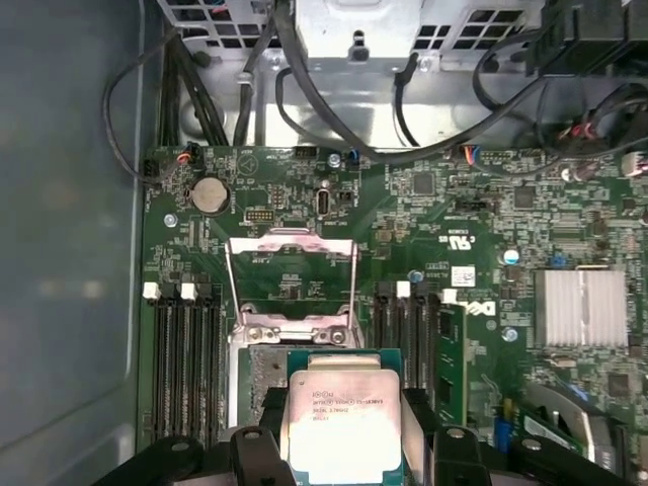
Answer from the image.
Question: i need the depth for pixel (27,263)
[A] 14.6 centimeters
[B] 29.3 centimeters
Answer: [A]

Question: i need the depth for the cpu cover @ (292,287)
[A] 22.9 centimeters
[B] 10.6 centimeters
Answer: [A]

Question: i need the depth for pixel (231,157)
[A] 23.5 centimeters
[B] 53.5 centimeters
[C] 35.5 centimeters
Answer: [A]

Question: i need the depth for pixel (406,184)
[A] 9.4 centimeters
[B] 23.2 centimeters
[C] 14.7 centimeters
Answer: [B]

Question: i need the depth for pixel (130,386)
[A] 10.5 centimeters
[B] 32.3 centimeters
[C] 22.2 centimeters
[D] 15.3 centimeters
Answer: [C]

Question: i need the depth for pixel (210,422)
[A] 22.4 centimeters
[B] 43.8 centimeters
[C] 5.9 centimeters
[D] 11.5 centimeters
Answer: [A]

